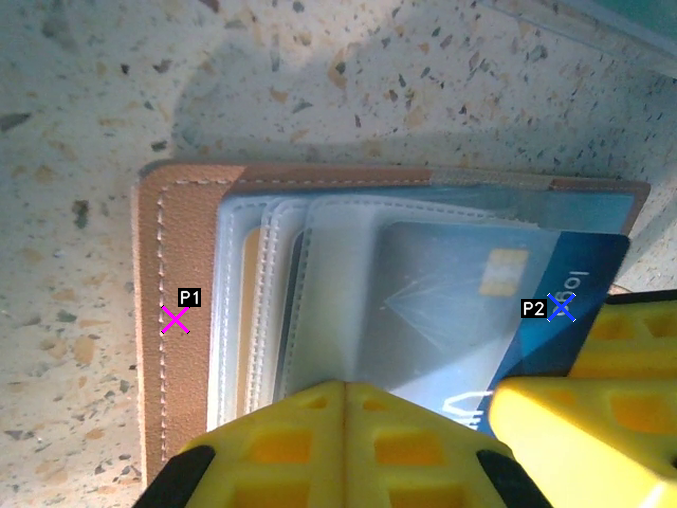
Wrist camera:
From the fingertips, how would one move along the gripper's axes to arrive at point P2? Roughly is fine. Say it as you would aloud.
Five centimetres right, two centimetres up, one centimetre forward.
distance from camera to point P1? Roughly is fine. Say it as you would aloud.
Seven centimetres.
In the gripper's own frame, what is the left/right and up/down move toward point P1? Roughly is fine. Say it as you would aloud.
Three centimetres left, three centimetres up.
